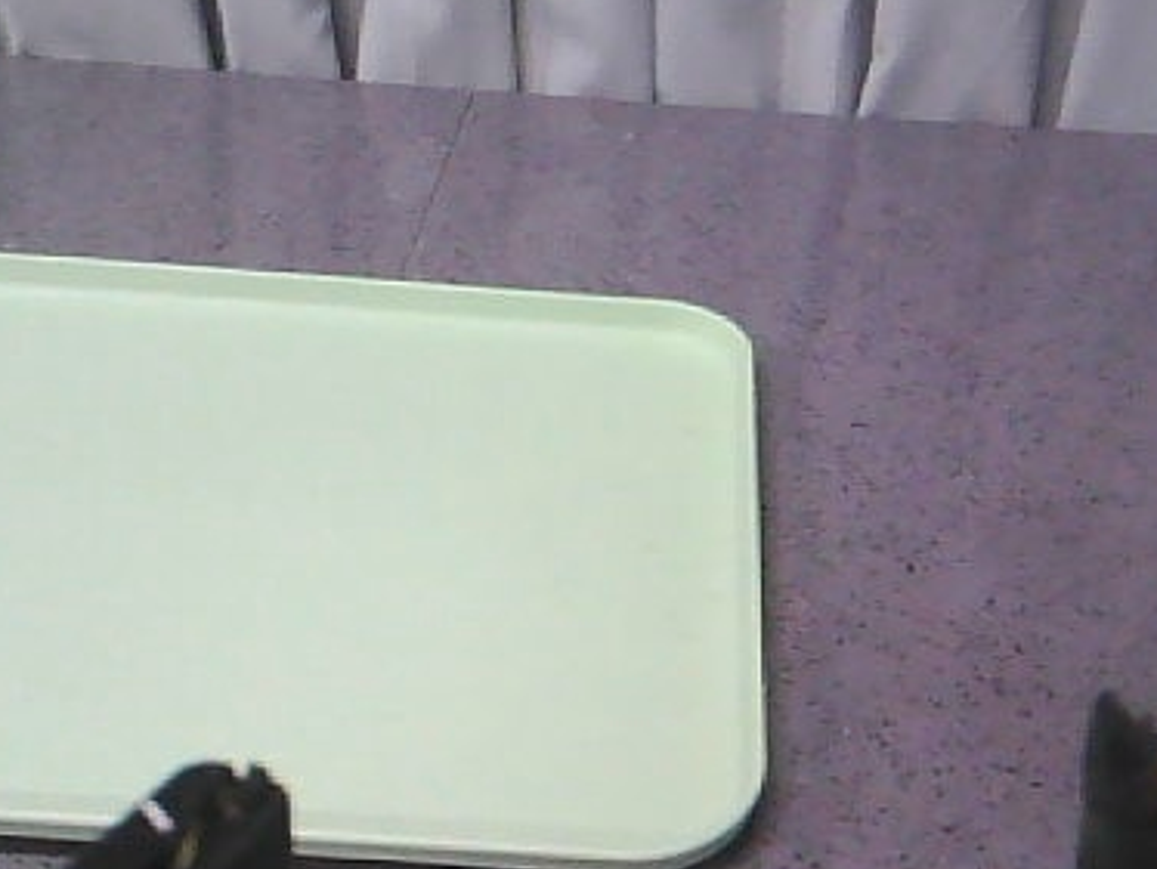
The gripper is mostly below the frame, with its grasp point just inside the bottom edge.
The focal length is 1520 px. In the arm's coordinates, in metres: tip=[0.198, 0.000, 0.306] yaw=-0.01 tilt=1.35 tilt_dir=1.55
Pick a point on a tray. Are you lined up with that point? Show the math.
Tray: at (29, 533)
Going straight down, the gripper lands: below the image
Offset right in the image ≈ -0.182 m
Offset up in the image ≈ 0.281 m
Image right, in the arm's axes = (cos(yaw), sin(yaw)) = (cos(-0.01), sin(-0.01)) = (1.000, -0.010)
Image up, in the arm's axes = (-sin(yaw), cos(yaw)) = (0.010, 1.000)
Move = offset right * image right + offset up * image up = -0.182 * (1.000, -0.010) + 0.281 * (0.010, 1.000) = (-0.179, 0.283) m
Goal = tip + move = (0.198, 0.000) + (-0.179, 0.283) = (0.019, 0.283) m
Distance to move = sqrt((-0.179)^2 + 0.283^2) = 0.335 m
Lined up (within 0.02 m)? 0.335 >= 0.02, so no
